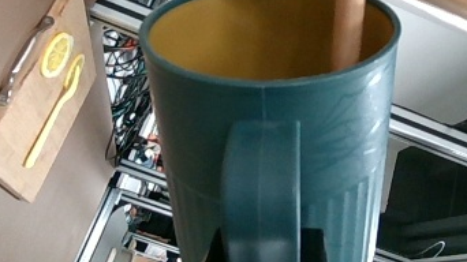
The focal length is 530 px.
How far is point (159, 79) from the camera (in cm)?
13.9
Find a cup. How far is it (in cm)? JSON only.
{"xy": [245, 85], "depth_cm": 12.6}
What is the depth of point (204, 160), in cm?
14.1
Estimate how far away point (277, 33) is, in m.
0.196
